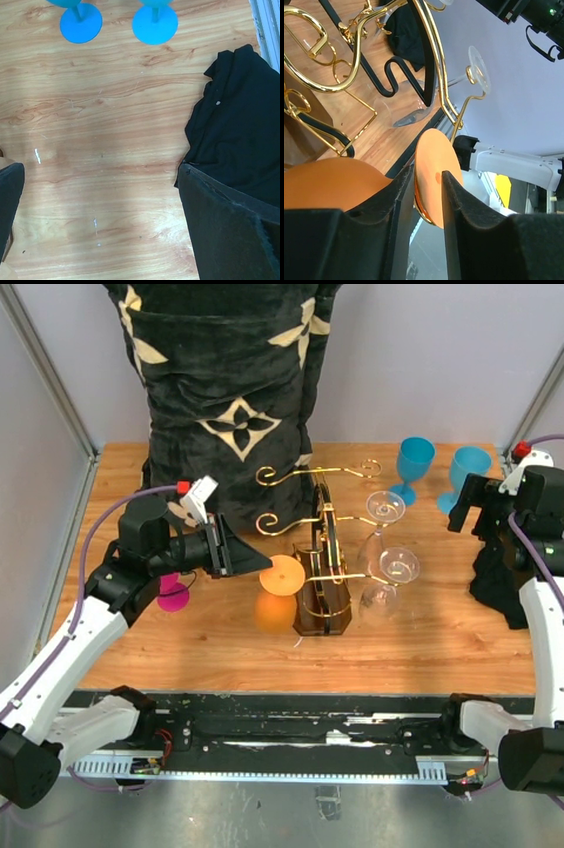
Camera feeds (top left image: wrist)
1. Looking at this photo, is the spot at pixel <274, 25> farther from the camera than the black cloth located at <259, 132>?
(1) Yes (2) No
1
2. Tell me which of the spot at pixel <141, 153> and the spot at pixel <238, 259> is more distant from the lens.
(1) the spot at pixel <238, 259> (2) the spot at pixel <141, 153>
2
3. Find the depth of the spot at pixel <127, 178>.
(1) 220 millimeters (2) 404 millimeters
2
